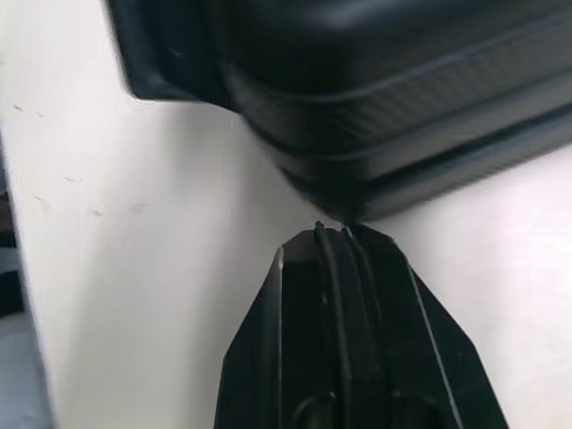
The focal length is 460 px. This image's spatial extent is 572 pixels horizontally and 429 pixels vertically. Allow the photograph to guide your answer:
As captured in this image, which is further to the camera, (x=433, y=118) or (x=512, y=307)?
(x=512, y=307)

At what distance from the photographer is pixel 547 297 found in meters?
0.090

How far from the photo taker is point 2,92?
5.60 inches

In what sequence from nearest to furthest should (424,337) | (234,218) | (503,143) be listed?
(424,337) → (503,143) → (234,218)

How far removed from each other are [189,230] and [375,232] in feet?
0.164

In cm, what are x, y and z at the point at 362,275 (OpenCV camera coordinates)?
(1.1, 0.9, 6.9)

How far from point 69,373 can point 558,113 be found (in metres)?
0.119

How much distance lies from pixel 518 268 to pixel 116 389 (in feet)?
0.300

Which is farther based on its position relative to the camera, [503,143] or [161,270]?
[161,270]

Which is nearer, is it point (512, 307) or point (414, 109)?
point (414, 109)

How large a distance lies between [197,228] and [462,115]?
67 mm

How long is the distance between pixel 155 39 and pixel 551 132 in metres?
0.075

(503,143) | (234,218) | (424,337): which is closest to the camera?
(424,337)

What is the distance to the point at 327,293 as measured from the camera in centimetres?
6.8

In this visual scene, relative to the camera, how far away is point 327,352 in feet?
0.200

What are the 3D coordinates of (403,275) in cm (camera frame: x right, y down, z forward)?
(1.8, 0.9, 6.9)

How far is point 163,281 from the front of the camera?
111mm

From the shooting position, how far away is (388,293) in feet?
0.218

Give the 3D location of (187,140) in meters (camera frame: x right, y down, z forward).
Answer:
(-0.025, -0.019, 0.119)

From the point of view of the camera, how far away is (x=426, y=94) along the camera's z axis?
0.061 meters

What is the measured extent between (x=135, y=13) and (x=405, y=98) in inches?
1.75

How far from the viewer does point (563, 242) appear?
91 millimetres

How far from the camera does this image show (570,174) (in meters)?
0.093
